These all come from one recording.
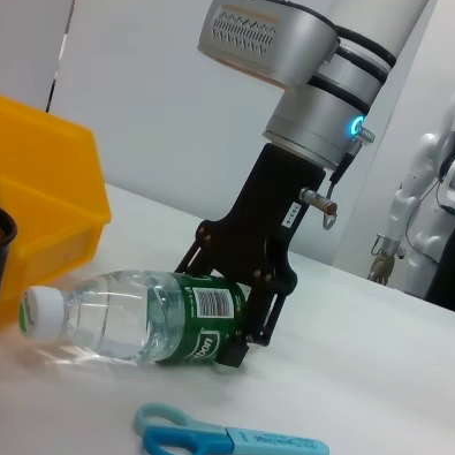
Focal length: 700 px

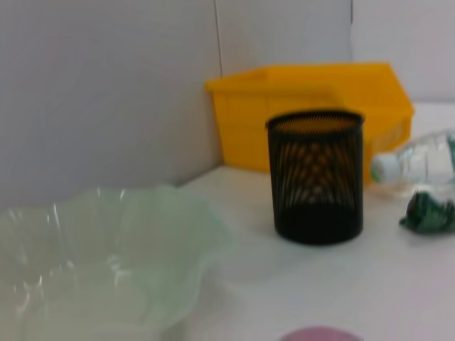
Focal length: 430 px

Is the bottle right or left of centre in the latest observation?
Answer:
right
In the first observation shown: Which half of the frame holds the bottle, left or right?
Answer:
left
